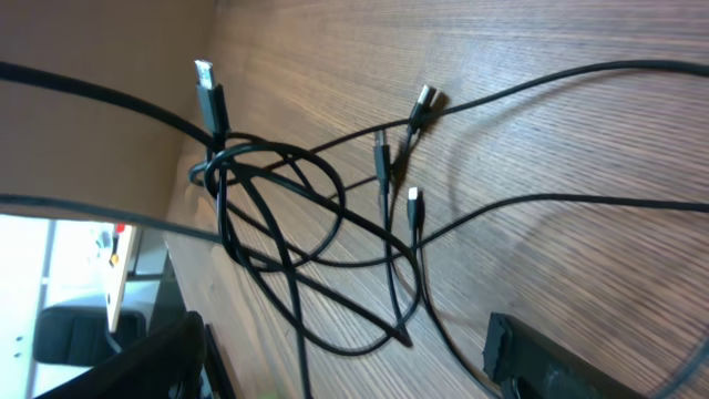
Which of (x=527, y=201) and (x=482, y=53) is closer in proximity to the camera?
(x=527, y=201)

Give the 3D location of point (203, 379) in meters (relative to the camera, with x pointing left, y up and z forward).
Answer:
(0.193, -0.237, 0.467)

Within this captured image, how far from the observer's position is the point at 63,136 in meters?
0.680

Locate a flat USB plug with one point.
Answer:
[205, 81]

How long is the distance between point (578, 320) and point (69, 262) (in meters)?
2.790

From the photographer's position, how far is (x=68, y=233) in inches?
85.34

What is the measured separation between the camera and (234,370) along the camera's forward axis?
0.462m

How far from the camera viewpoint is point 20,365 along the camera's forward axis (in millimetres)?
2277

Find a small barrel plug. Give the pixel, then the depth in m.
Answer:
(427, 102), 0.252 m

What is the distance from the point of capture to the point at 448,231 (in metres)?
0.232

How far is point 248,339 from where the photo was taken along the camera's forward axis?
1.435 ft

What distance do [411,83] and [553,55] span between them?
0.102 meters

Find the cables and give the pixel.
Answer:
(222, 172)

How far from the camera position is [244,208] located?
1.611ft

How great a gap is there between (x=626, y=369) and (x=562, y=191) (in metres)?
0.084

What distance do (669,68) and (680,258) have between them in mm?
81

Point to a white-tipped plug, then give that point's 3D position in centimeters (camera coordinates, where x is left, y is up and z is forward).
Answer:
(413,200), at (-4.4, -0.1, 25.1)

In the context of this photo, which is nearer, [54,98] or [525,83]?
[525,83]

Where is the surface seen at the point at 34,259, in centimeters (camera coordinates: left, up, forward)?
(188.6, -36.4, 212.2)

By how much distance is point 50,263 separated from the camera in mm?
2166

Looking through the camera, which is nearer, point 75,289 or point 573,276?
point 573,276
